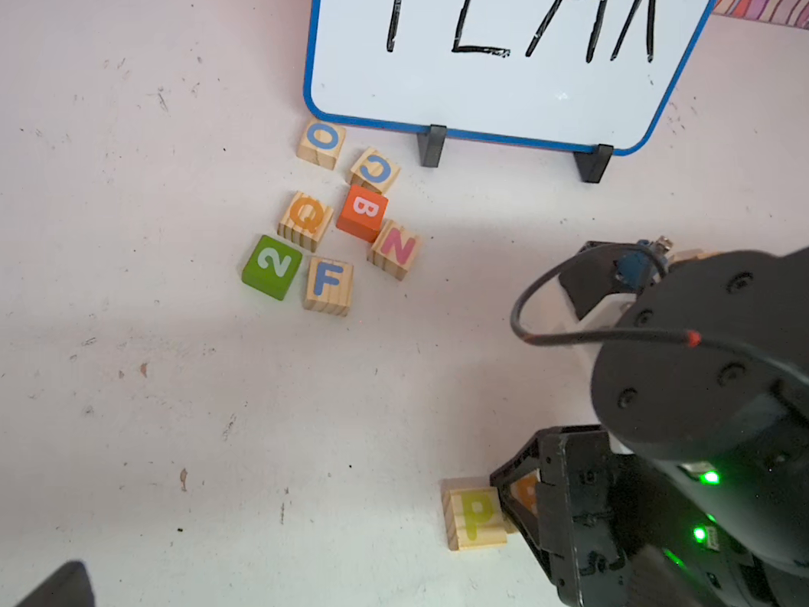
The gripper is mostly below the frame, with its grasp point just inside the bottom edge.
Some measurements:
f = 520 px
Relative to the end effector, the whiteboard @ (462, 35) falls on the right.
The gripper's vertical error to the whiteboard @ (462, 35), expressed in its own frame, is 80 mm up.
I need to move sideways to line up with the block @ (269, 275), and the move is 45 mm left.
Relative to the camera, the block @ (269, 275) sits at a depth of 327 mm.
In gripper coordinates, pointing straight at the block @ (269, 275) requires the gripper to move down.
